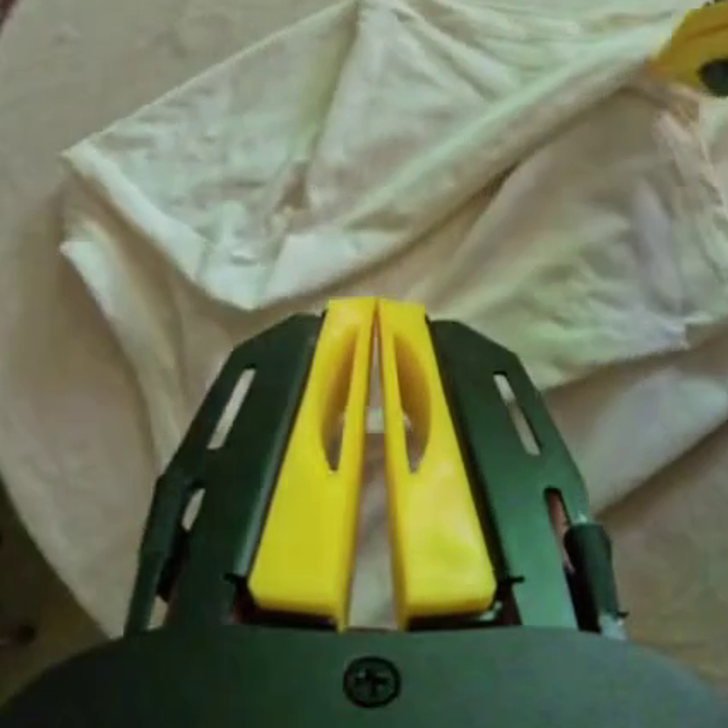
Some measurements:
**Distance from camera to the surface at <259, 196>: does it exceed 500 mm?
A) No B) Yes**
A

**Which sits further from the lens, the surface at <716, 540> or the surface at <29, 353>?
A) the surface at <716, 540> B) the surface at <29, 353>**
B

**what's the real distance the surface at <716, 540> to the surface at <295, 262>
A) 101 mm B) 212 mm**
B

**How far apart are the surface at <29, 353> and the surface at <259, 196> in real space, point to point?
A) 1011 mm B) 147 mm C) 280 mm D) 532 mm**
B

**Depth of the surface at <242, 310> from the viewer?
A) 199 mm B) 301 mm C) 131 mm**
A

